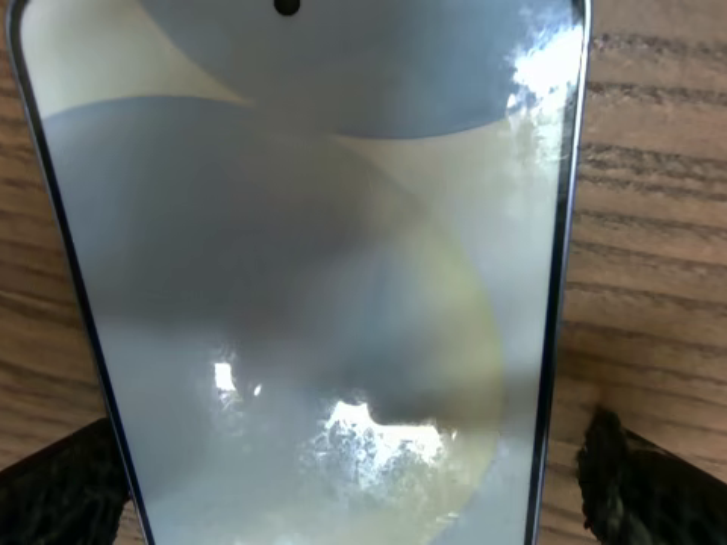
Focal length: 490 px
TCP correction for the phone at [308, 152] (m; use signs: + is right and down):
[-0.008, -0.056]
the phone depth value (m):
0.074
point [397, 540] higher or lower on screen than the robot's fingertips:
lower
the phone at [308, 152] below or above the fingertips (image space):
above
